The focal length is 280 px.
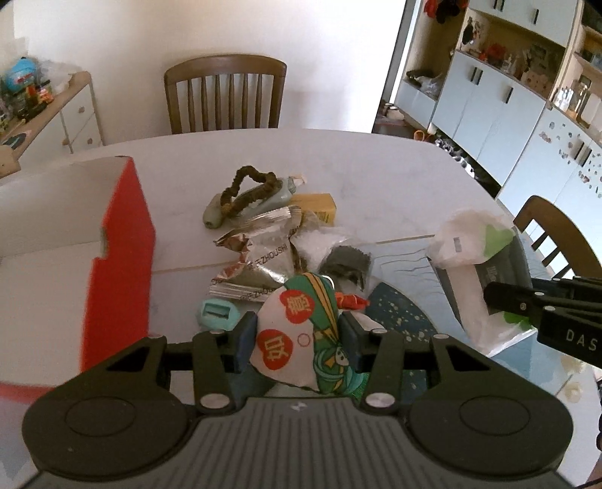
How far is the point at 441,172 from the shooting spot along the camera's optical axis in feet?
1.591

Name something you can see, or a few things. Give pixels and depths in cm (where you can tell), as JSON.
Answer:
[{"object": "small white cloth pouch", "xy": [301, 335], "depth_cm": 13.8}, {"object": "yellow box", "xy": [316, 203], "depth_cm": 32.2}, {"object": "brown scrunchie", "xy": [248, 188]}, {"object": "teal sharpener", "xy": [216, 314], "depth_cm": 23.2}]

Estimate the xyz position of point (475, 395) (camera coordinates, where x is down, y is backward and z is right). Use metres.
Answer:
(0.035, -0.052, 0.043)

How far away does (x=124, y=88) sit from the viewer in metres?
0.809

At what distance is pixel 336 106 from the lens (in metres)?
1.178

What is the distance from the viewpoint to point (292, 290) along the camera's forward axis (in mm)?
155

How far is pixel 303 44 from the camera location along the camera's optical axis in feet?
2.969

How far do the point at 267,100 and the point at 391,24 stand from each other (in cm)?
66.9

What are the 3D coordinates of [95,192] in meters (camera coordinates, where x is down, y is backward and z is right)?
(-0.060, -0.232, -0.209)

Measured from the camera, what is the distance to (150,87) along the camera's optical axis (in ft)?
2.803

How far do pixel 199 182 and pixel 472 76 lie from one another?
7.839 ft

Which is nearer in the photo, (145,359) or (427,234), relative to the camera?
(145,359)

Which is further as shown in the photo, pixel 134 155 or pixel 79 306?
pixel 134 155

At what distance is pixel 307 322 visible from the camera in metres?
0.142

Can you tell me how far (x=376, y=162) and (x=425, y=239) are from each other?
0.182m

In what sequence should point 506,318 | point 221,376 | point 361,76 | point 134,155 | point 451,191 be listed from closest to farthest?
1. point 221,376
2. point 506,318
3. point 134,155
4. point 451,191
5. point 361,76

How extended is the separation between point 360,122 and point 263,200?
3.931 ft

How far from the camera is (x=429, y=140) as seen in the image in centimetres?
226.8
